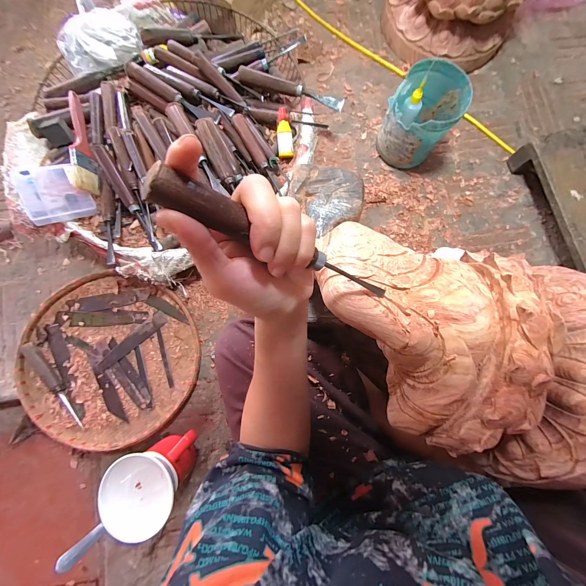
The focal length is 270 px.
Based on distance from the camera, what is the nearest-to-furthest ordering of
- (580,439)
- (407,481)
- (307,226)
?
(307,226) < (580,439) < (407,481)

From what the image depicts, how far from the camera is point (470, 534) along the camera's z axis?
23.9 cm

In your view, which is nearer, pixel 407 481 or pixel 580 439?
pixel 580 439

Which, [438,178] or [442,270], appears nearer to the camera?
[442,270]

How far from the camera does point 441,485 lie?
10.88 inches

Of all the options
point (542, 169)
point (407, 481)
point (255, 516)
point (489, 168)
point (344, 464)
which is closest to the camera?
point (255, 516)

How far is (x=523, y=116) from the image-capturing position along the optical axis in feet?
1.734

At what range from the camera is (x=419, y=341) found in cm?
23.9

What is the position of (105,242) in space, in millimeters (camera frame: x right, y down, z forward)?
(-300, -81, 428)

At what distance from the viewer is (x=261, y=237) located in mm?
152

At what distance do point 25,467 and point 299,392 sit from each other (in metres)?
0.602

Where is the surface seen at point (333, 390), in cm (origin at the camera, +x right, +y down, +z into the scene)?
(5.2, 12.6, 34.5)

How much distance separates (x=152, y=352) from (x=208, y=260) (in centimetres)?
39.9

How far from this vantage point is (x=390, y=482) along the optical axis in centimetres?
30.2

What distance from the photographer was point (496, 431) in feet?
0.807

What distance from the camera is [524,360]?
223 mm

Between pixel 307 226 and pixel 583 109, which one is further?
pixel 583 109

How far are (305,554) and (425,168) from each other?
0.589m

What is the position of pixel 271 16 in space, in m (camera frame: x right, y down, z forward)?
(-0.043, -0.553, 0.536)

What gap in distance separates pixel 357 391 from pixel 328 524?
0.149 metres

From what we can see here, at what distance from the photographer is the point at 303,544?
22.0cm

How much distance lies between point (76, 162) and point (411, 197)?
0.566 metres

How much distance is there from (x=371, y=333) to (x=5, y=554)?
2.510ft
